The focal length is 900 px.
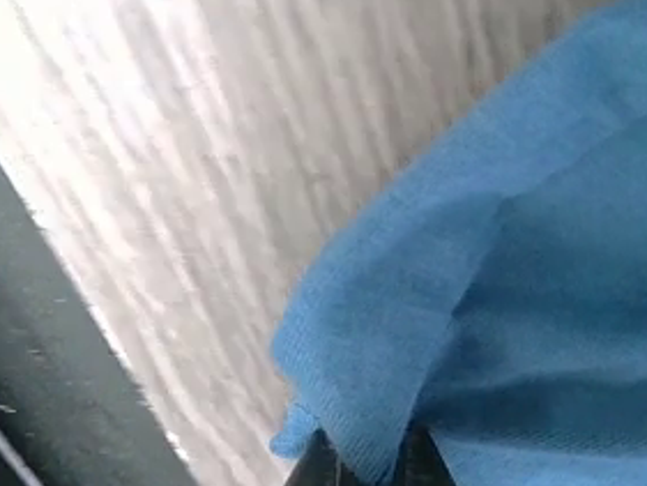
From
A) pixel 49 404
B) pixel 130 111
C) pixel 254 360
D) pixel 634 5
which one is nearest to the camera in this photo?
pixel 634 5

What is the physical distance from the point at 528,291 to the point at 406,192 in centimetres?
2.4

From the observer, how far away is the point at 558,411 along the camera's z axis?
0.13m

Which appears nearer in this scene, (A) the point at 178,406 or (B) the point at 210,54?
(B) the point at 210,54

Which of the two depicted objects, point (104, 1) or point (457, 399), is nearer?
point (104, 1)

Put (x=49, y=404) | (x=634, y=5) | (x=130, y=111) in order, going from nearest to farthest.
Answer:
(x=634, y=5) < (x=130, y=111) < (x=49, y=404)

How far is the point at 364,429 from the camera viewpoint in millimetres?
122

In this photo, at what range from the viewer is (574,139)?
10.7 centimetres

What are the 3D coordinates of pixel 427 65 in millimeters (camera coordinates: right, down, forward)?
(12, -21, 109)

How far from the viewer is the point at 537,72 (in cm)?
10.0

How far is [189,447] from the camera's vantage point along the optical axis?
0.16m

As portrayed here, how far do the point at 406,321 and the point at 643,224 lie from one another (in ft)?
0.11

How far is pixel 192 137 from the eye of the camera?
0.388 ft

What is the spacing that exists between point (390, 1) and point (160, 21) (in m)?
0.03

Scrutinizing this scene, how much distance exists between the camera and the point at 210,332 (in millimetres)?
140

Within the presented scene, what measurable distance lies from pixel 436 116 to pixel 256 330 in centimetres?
4.6

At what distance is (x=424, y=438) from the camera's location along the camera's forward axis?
130 mm

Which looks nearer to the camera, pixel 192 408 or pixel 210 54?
pixel 210 54

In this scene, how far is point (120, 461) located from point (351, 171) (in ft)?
0.28

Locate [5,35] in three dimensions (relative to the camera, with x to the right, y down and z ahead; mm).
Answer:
(-37, -24, 111)

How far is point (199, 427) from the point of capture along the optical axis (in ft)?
0.50

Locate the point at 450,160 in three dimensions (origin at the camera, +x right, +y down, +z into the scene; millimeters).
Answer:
(15, -10, 108)
